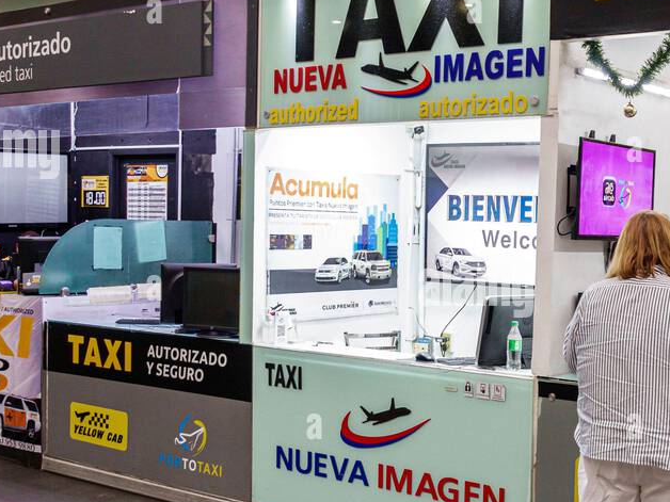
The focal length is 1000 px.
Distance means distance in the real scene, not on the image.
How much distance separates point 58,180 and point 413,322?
400 cm

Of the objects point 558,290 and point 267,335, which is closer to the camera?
point 558,290

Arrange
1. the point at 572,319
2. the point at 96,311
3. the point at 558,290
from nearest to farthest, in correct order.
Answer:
the point at 572,319 → the point at 558,290 → the point at 96,311

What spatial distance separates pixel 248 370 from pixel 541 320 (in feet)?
5.55

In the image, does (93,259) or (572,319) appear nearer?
(572,319)

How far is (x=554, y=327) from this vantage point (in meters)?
4.01

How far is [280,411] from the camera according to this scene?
4938 millimetres

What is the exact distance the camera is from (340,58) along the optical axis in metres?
4.78

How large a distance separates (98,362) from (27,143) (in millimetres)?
3084

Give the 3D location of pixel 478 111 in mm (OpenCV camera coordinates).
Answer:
(608, -589, 4243)

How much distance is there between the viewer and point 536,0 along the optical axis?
409cm

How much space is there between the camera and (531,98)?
4072 mm

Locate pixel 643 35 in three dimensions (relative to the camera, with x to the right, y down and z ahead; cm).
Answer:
(121, -85, 390)

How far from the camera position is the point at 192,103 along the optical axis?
543cm

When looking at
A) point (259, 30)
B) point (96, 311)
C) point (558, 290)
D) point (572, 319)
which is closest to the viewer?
point (572, 319)

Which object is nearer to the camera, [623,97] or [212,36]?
[623,97]

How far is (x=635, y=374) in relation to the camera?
3033mm

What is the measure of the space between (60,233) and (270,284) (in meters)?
3.65

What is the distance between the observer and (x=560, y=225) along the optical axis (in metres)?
4.03

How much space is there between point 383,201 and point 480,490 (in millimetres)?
2006

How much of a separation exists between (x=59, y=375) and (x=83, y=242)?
2.94 ft

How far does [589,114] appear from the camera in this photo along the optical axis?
4192mm

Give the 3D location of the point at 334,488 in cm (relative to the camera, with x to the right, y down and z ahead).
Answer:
(0, 112, 468)
